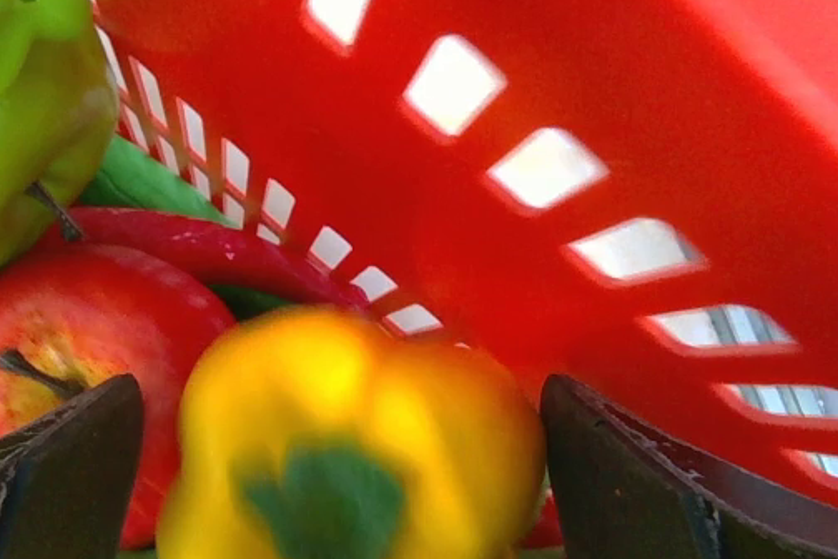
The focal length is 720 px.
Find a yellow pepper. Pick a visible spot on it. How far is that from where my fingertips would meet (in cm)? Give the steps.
Where the fingertips would meet: at (340, 389), depth ≈ 14.9 cm
Yellow pepper: at (351, 501), depth ≈ 11.7 cm
Ahead = object depth − fingertip depth = 11.7 − 14.9 = -3.2 cm
Right of the fingertips ≈ 0.3 cm
Down from the fingertips ≈ 1.4 cm
Straight-line distance = √(ahead² + right² + down²) = √((-3.2)² + 0.3² + 1.4²) = 3.5 cm
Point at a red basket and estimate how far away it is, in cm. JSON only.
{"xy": [562, 100], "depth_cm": 7.8}
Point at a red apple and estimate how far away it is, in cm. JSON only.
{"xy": [92, 308], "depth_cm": 15.6}
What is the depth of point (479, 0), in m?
0.07
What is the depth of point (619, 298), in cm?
10.4
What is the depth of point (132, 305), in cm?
15.8
